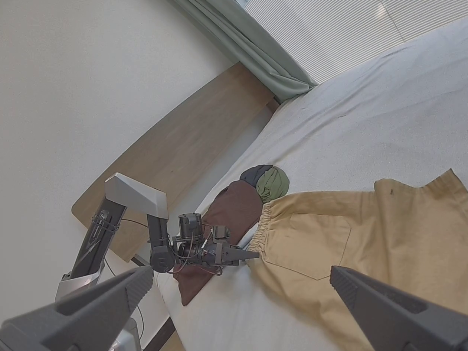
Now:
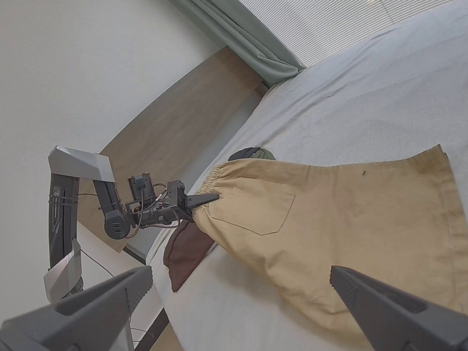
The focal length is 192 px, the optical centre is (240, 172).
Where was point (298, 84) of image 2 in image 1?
[310, 102]
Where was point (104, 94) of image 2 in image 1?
[118, 105]
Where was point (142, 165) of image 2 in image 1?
[154, 177]
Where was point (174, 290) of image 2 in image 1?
[184, 304]
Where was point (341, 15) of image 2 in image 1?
[352, 32]
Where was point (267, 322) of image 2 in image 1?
[279, 339]
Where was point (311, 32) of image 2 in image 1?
[322, 49]
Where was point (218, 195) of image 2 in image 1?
moved
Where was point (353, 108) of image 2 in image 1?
[366, 130]
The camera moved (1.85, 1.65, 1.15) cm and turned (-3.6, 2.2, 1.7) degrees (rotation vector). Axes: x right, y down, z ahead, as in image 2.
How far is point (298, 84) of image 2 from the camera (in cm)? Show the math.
In image 1: (310, 102)
Lens distortion: too large to triangulate
Depth by eye ≈ 97.9 cm
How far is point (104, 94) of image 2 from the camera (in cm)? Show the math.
In image 1: (118, 105)
Lens distortion: too large to triangulate
Depth by eye ≈ 90.2 cm
